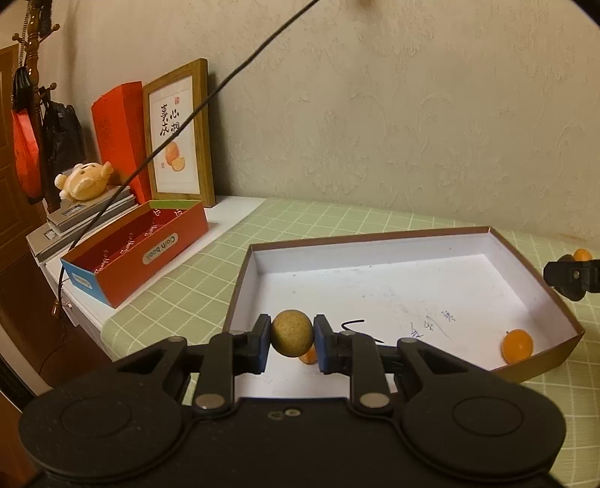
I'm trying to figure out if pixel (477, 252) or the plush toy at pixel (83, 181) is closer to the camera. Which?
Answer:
Pixel (477, 252).
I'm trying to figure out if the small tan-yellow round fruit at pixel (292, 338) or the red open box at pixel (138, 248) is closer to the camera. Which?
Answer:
The small tan-yellow round fruit.
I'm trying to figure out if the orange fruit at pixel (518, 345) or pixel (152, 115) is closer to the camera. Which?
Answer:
The orange fruit at pixel (518, 345).
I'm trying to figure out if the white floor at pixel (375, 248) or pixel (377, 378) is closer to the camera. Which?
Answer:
Pixel (377, 378).
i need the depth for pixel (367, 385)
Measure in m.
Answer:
0.066 meters.
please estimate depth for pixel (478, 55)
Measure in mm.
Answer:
284 millimeters.
